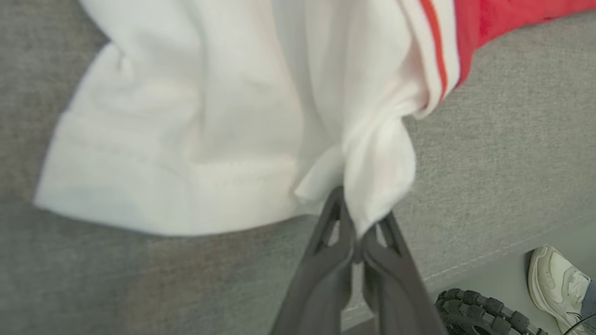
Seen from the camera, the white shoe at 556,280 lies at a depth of 69.0 centimeters.
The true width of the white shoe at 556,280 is 12.9 centimeters.
